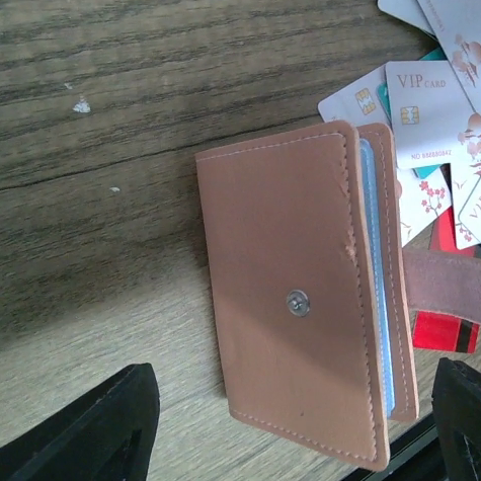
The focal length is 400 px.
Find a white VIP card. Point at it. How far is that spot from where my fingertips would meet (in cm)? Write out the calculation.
Where the fingertips would meet: at (296, 386), depth: about 9.5 cm
White VIP card: at (438, 129), depth: about 21.3 cm
Ahead = object depth - fingertip depth = 21.3 - 9.5 = 11.8 cm
Right of the fingertips: about 7.8 cm
Down from the fingertips: about -9.5 cm
Distance = sqrt(ahead^2 + right^2 + down^2) = sqrt(11.8^2 + 7.8^2 + (-9.5)^2) = 17.0 cm
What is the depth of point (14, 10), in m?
0.129
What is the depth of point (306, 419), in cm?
13.5
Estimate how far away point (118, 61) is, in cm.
14.4
